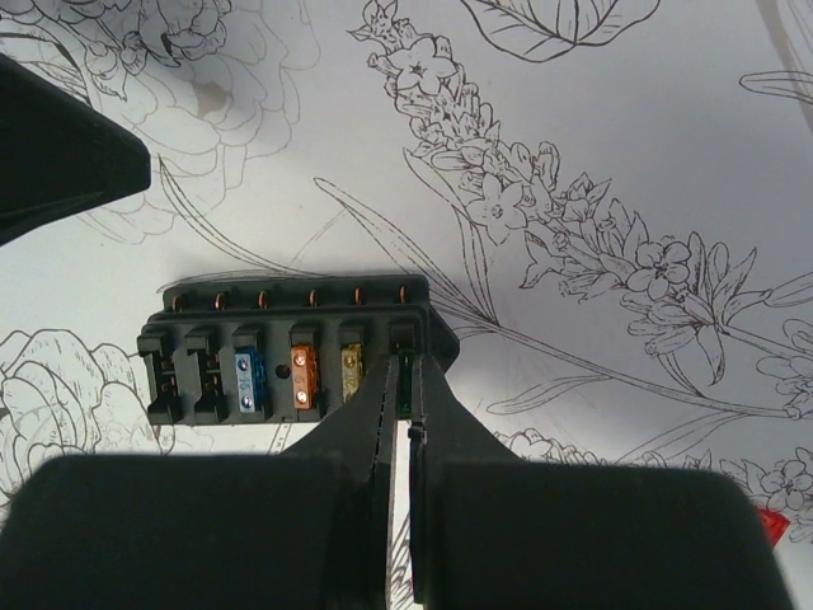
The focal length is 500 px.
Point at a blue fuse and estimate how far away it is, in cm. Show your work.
Position in the image: (249, 367)
Edge pixels: (249, 348), (252, 412)
Span in pixels = √((252 − 249)² + (412 − 348)²) = 64 px
True span ≈ 2.1 cm
Depth = focal length × true span ÷ span in pixels = 500 × 2.1 ÷ 64 = 16.4 cm
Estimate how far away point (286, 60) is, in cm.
16.8
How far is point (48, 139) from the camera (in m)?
0.103
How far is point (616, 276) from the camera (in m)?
0.178
